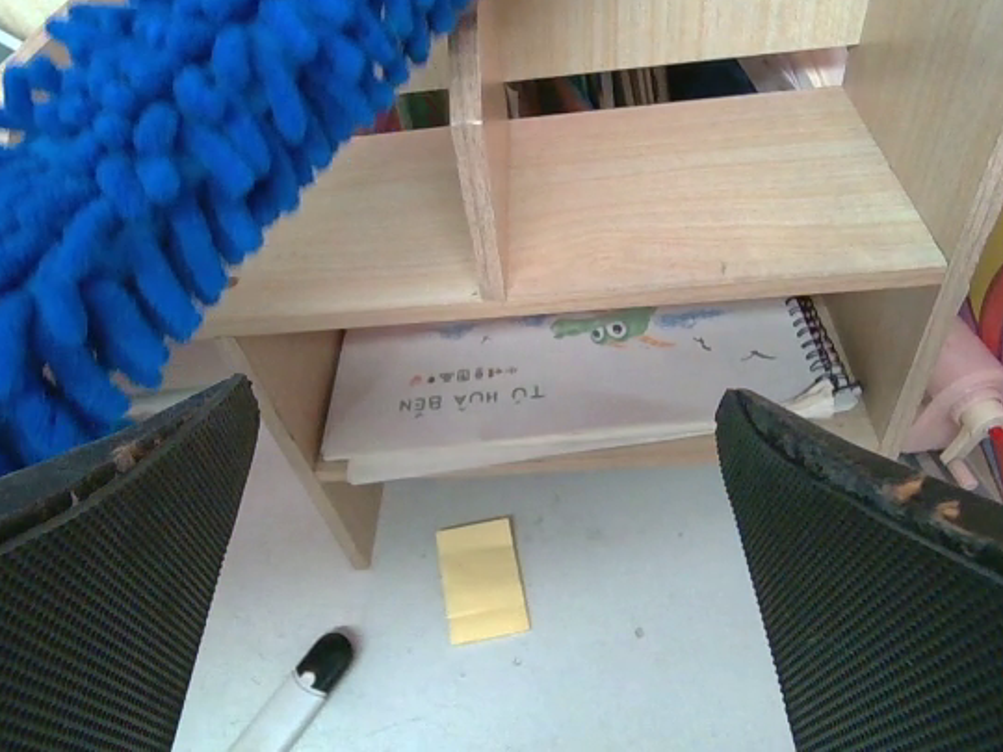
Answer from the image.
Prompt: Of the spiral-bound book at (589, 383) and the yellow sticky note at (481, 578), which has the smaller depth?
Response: The spiral-bound book.

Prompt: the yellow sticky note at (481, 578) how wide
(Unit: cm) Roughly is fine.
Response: ~5 cm.

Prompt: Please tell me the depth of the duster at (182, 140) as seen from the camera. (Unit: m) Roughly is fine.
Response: ~0.16 m.

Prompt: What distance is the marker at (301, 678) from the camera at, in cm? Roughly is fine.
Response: ~45 cm.

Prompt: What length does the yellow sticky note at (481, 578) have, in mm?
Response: ~79 mm.

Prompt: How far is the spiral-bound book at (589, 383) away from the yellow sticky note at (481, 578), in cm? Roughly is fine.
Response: ~16 cm.

